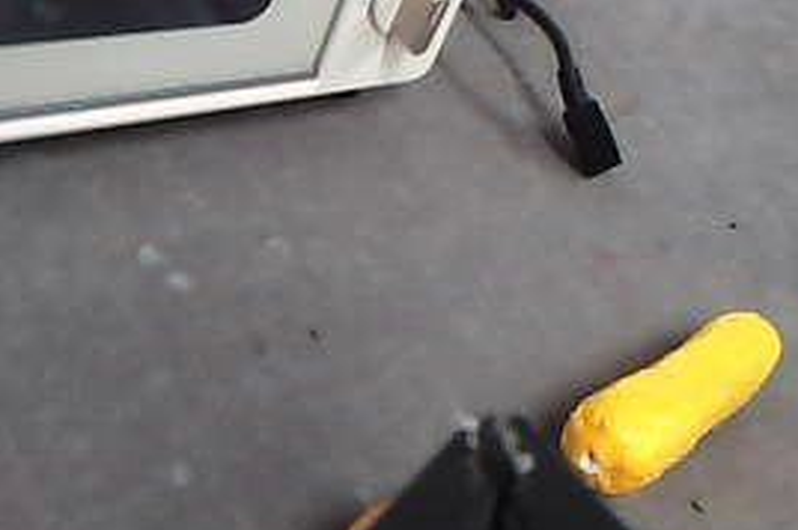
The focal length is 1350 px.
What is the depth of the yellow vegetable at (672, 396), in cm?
50.4
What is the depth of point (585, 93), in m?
0.651
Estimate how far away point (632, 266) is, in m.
0.618
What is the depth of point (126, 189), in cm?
53.4
